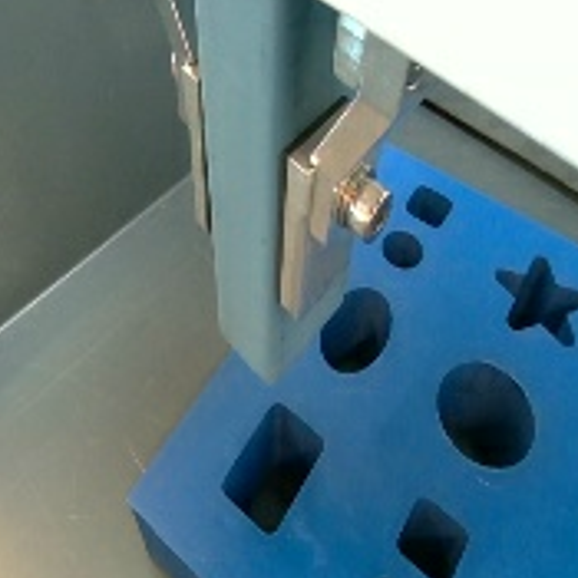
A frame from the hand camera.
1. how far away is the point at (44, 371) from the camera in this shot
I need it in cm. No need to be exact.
30 centimetres or so.
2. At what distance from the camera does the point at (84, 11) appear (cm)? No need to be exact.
About 31 centimetres.
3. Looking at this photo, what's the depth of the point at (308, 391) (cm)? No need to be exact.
It's 24 centimetres away.
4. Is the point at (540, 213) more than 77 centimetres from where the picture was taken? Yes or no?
no
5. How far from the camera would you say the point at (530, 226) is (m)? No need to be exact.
I'd say 0.30 metres.
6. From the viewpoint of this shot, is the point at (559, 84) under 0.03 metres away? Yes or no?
no
